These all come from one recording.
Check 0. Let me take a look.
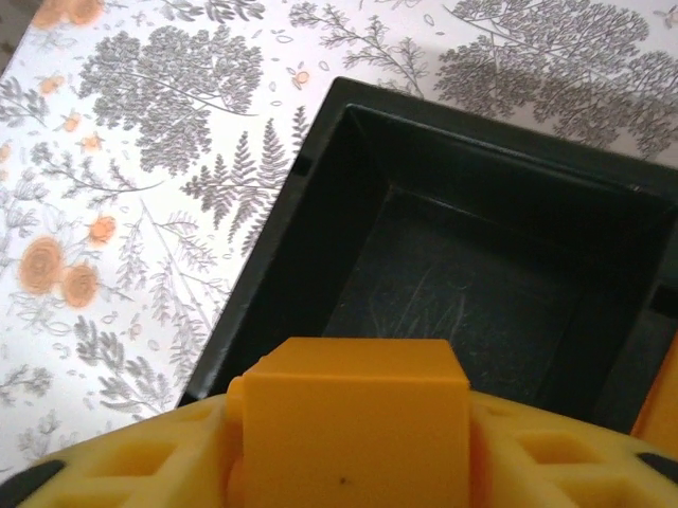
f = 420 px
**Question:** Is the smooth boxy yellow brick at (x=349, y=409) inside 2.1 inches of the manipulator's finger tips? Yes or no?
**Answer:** yes

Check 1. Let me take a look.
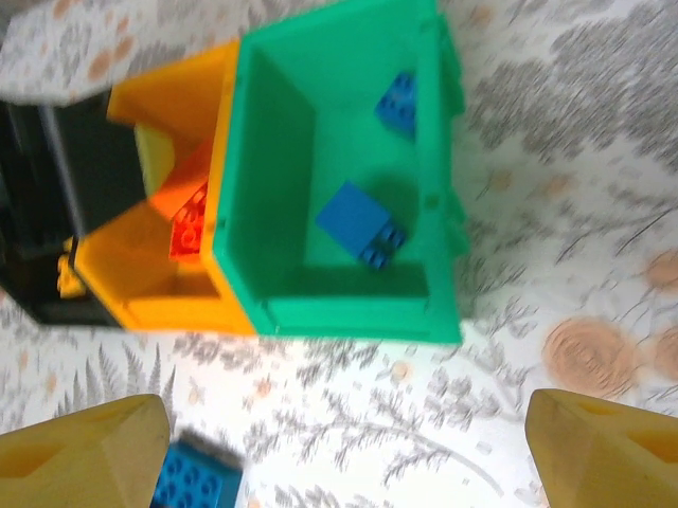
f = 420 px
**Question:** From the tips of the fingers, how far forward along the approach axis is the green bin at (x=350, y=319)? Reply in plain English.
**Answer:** 4.5 inches or so.

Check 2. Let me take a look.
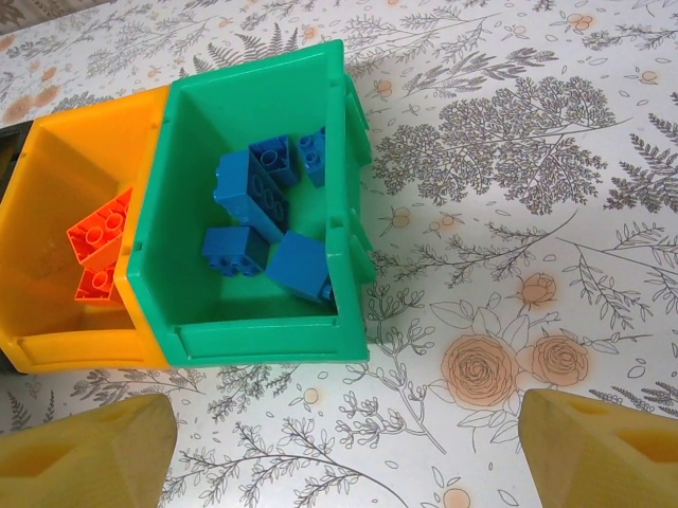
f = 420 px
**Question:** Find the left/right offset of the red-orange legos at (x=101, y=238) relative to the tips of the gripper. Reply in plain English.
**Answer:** Just about 6.5 inches left.

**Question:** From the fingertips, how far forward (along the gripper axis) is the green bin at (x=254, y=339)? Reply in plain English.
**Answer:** 4.6 inches along the approach axis.

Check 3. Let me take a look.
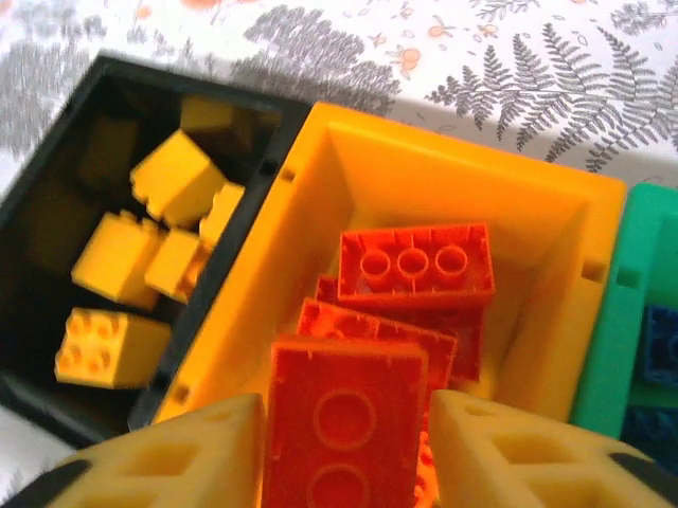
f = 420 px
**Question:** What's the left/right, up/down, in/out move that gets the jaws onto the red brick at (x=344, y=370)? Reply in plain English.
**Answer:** 0.0 inches left, 0.5 inches up and 0.1 inches back to get there.

